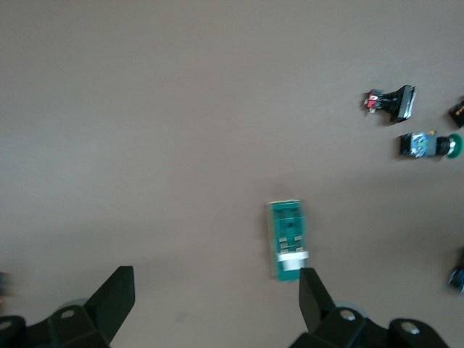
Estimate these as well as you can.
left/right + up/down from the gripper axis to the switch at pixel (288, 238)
Right 8.7 cm, then down 4.6 cm

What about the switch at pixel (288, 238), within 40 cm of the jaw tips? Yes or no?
Yes

